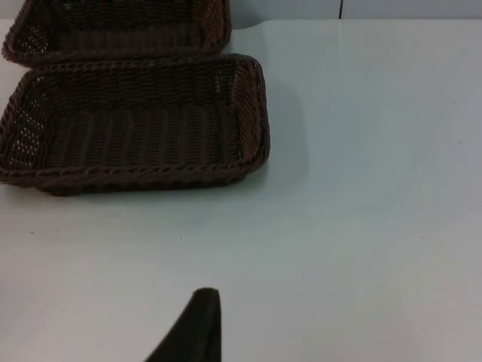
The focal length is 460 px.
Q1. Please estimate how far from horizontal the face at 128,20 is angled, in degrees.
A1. 77 degrees

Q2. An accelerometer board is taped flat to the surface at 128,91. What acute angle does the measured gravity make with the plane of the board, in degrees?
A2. 15 degrees

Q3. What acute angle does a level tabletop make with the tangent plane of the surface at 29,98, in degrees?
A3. 70 degrees

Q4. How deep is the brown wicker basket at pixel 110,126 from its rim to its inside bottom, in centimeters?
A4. 5.1cm

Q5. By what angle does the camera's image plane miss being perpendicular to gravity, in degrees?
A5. 42 degrees

